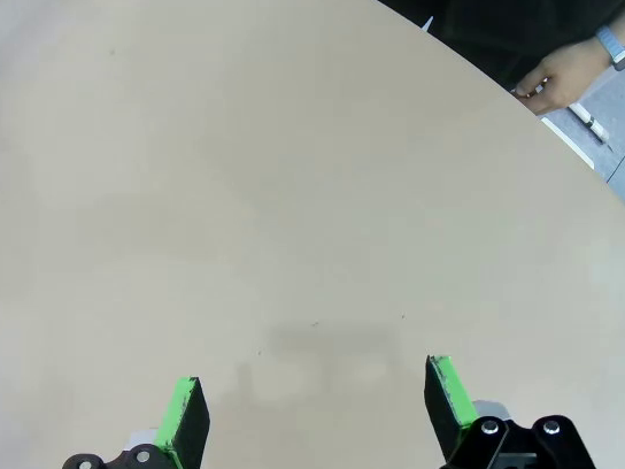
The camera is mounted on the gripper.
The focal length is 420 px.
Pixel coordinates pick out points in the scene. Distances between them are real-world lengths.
* **distance from point (386, 213) to point (120, 452):** 248mm
* **point (382, 99) z-depth:** 308mm
* **foreground pick, point (120, 452) vs point (97, 102):** point (120, 452)
